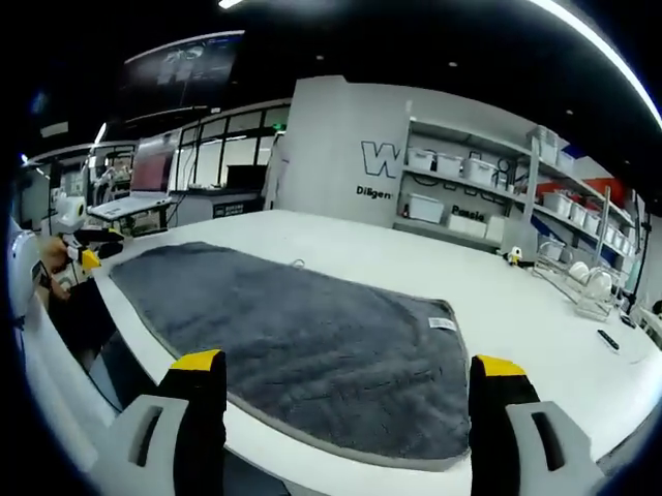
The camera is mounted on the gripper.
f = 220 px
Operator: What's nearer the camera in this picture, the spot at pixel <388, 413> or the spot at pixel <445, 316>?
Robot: the spot at pixel <388, 413>
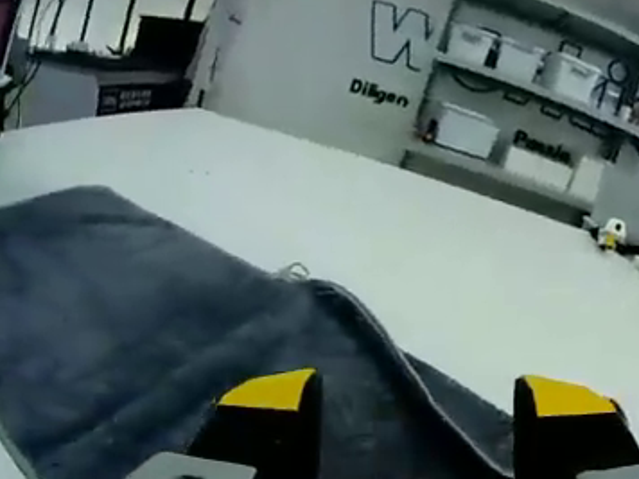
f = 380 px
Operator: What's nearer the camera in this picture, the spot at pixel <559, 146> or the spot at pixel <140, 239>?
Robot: the spot at pixel <140, 239>
